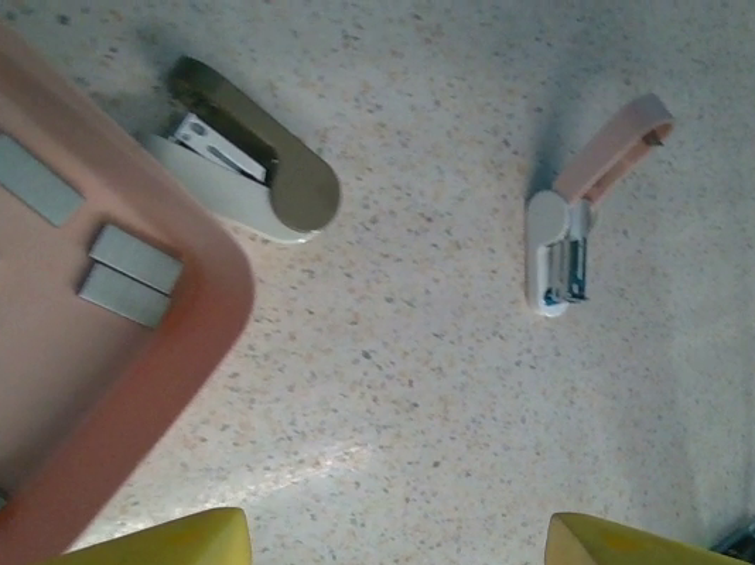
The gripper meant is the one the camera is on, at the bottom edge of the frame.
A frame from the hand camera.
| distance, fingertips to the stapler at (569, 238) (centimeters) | 21.6 |
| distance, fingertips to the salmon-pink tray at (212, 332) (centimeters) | 10.3 |
